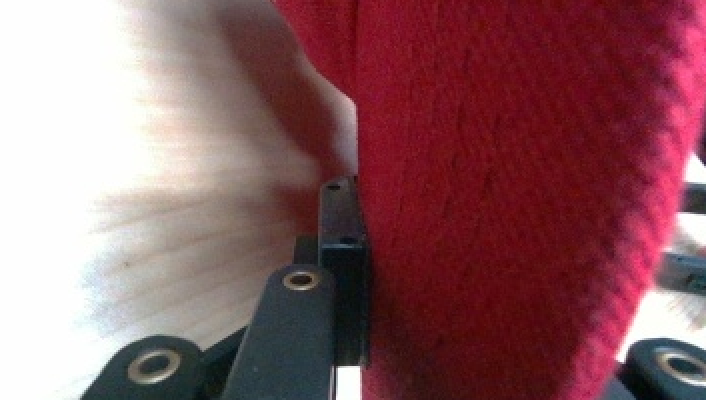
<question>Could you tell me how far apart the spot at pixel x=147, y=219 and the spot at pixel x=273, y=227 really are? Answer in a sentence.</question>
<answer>Measured in 3D, the distance from the spot at pixel x=147, y=219 to the spot at pixel x=273, y=227 is 4.3 centimeters.</answer>
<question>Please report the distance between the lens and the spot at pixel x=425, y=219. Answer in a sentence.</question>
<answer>In this image, the depth of the spot at pixel x=425, y=219 is roughly 6.7 centimeters.</answer>
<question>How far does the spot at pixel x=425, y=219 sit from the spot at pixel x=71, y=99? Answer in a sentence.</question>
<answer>As the crow flies, the spot at pixel x=71, y=99 to the spot at pixel x=425, y=219 is 13.7 centimeters.</answer>
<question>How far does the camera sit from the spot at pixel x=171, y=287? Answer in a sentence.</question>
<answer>The image puts the spot at pixel x=171, y=287 at a depth of 12.9 centimeters.</answer>
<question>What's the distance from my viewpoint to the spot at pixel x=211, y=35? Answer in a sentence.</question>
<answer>The image puts the spot at pixel x=211, y=35 at a depth of 19.5 centimeters.</answer>
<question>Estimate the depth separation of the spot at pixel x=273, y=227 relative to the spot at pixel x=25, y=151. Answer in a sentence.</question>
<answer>From the viewpoint, the spot at pixel x=273, y=227 is farther than the spot at pixel x=25, y=151 by approximately 3.2 centimeters.</answer>
